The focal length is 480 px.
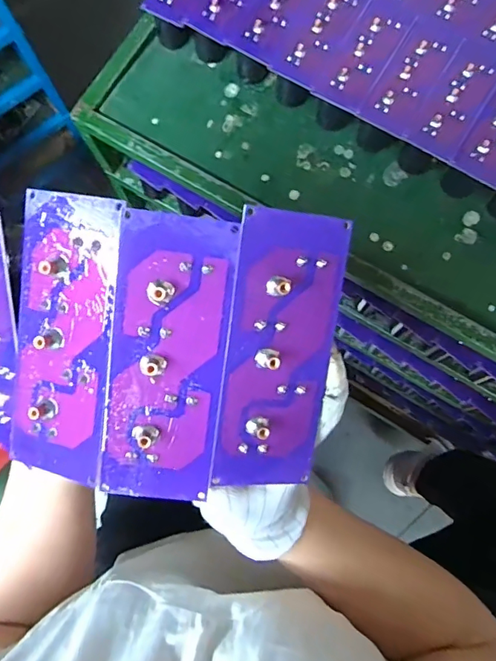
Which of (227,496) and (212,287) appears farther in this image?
(227,496)

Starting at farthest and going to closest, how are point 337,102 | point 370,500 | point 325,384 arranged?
point 370,500
point 337,102
point 325,384

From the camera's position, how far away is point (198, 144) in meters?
0.552

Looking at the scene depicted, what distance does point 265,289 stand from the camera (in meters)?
0.226

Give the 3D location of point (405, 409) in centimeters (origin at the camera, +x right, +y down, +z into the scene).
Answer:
(31.2, 15.7, 95.8)

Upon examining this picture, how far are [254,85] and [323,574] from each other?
0.514 metres

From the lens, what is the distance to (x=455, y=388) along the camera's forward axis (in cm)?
67.5

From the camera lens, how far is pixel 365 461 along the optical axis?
1244 mm

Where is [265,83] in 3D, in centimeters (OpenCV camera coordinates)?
(2.0, -28.8, 56.4)

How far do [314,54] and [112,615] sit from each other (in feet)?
1.758

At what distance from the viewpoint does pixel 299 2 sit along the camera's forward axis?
0.529 m

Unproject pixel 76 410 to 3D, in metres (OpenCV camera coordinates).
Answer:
(-0.084, 0.039, 0.237)

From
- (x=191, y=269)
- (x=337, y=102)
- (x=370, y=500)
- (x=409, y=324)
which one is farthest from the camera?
(x=370, y=500)

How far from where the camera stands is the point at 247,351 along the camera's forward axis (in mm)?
231

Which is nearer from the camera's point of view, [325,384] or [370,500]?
[325,384]

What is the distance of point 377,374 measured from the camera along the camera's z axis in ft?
2.768

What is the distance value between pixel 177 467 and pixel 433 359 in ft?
1.518

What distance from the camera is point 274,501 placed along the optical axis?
10.74 inches

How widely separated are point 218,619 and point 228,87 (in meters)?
0.537

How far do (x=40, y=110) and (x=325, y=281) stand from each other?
112.5 cm

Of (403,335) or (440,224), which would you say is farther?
(403,335)

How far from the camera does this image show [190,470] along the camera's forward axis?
241 mm

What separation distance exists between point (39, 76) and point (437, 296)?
0.932 metres
